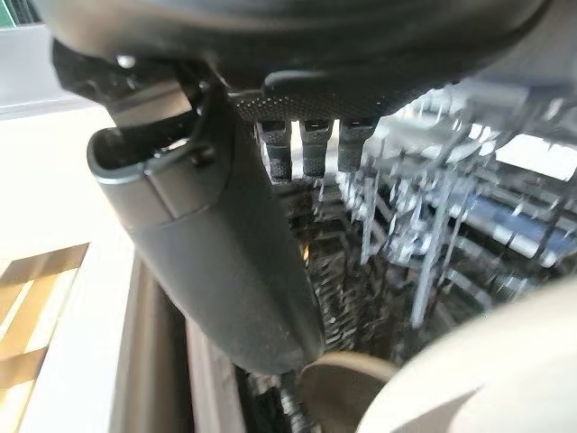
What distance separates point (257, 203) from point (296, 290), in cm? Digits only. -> 2.9
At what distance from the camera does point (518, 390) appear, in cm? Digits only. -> 7.9
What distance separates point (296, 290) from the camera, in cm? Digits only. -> 7.6
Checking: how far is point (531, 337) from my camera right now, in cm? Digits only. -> 7.7
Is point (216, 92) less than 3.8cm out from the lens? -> no
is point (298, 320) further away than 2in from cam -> yes
